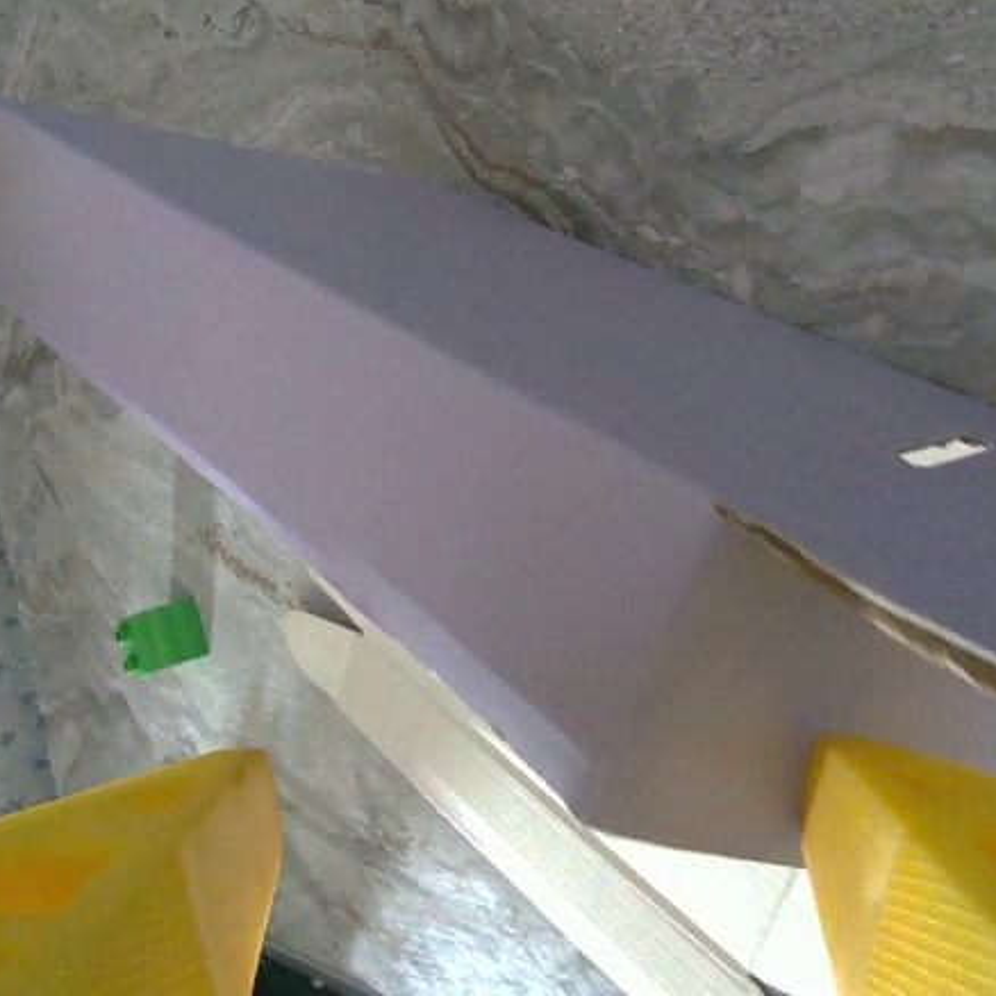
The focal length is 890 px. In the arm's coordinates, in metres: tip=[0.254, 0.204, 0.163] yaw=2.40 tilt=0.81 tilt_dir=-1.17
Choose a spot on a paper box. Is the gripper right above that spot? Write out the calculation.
Paper box: at (692, 542)
Where the gripper would land: (989, 536)
Error right in the picture ≈ 0.015 m (measured in the arm's xy plane; from this camera angle, the point appears left of the landing spot)
Error up in the picture ≈ 0.028 m
Picture right, in the arm's axes = (cos(yaw), sin(yaw)) = (cos(2.40), sin(2.40)) = (-0.737, 0.675)
Picture up, in the arm's axes = (-sin(yaw), cos(yaw)) = (-0.675, -0.737)
Move = error right * picture right + error up * picture up = 0.015 * (-0.737, 0.675) + 0.028 * (-0.675, -0.737) = (-0.030, -0.011) m
New position = tip + move = (0.254, 0.204) + (-0.030, -0.011) = (0.224, 0.193) m
Length of the move = sqrt((-0.030)^2 + (-0.011)^2) = 0.032 m
Lined up (within 0.02 m)? 0.032 >= 0.02, so no
